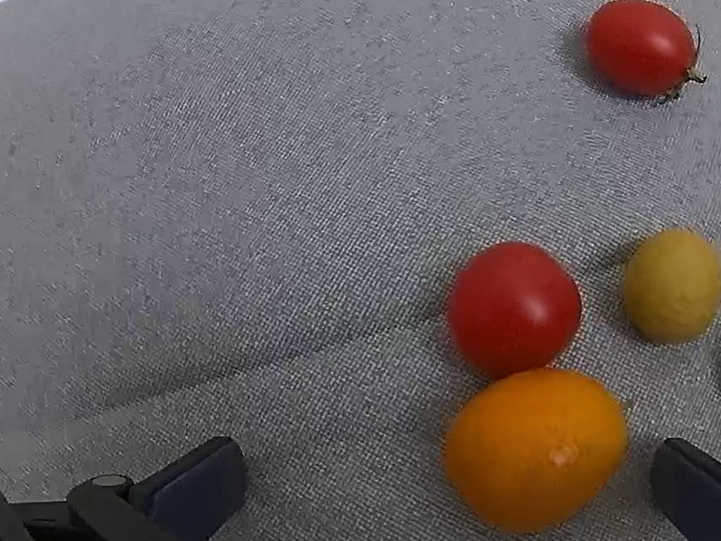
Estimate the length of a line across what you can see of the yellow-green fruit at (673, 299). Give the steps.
True size ~ 2.8 cm
Endpoints: (673, 229), (673, 342)
Size in pixels = 342 - 229 = 113 px
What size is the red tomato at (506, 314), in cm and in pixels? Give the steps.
True size ~ 3.0 cm
Endpoints: (464, 357), (558, 263)
Size in pixels = sqrt((558 - 464)**2 + (357 - 263)**2) = 133 px
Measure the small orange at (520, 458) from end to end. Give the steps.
True size ~ 3.8 cm
Endpoints: (468, 505), (602, 385)
Size in pixels = sqrt((602 - 468)**2 + (505 - 385)**2) = 180 px
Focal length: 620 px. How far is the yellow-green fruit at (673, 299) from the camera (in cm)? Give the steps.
Distance from the camera = focal length * true size / size in pixels = 620 * 2.8 / 113 = 15.4 cm
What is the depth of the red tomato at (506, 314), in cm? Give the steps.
Distance from the camera = focal length * true size / size in pixels = 620 * 3.0 / 133 = 14.0 cm
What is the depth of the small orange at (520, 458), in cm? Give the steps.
Distance from the camera = focal length * true size / size in pixels = 620 * 3.8 / 180 = 13.1 cm
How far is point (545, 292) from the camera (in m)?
0.137
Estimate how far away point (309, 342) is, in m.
0.154
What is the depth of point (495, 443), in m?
0.123
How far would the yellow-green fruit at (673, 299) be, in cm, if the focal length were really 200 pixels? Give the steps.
Distance from the camera = focal length * true size / size in pixels = 200 * 2.8 / 113 = 5.0 cm
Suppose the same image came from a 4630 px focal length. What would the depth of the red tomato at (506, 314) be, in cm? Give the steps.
Distance from the camera = focal length * true size / size in pixels = 4630 * 3.0 / 133 = 104.4 cm
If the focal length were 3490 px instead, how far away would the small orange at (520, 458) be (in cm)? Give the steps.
Distance from the camera = focal length * true size / size in pixels = 3490 * 3.8 / 180 = 73.7 cm
